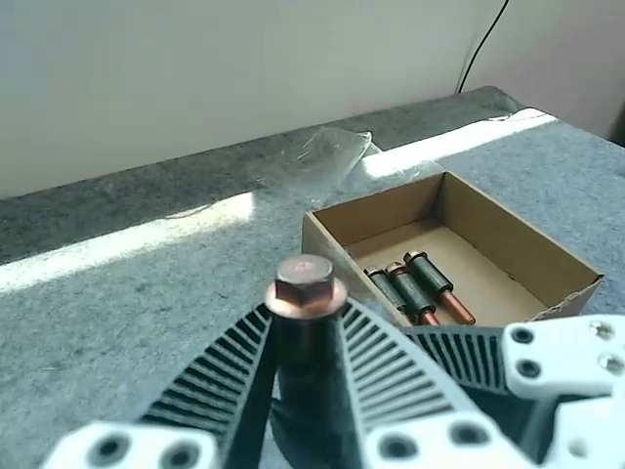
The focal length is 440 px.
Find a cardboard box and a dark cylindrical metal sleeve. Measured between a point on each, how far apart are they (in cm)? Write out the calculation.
Cardboard box: at (511, 274), depth ≈ 36.3 cm
Dark cylindrical metal sleeve: at (428, 276), depth ≈ 34.0 cm
Difference across the image ≈ 7.4 cm
Depth difference = 36.3 - 34.0 = 2.3 cm
Total distance = √(difference across the image² + depth difference²) = √(7.4² + 2.3²) = 7.7 cm
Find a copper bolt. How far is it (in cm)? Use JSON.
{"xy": [305, 290], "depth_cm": 10.5}
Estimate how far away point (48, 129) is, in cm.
40.5
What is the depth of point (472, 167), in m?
0.511
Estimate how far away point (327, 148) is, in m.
0.498
